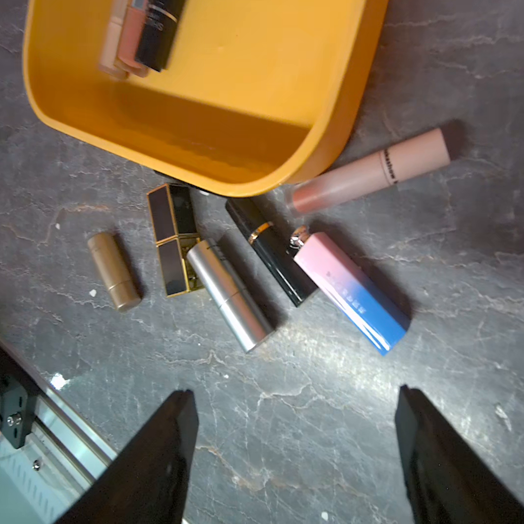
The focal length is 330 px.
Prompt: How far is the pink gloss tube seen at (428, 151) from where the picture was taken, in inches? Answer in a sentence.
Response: I'd estimate 6.5 inches.

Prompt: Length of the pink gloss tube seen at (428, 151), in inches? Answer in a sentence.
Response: It's about 3.9 inches long.

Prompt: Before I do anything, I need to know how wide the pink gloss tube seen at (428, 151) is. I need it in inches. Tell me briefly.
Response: About 0.7 inches.

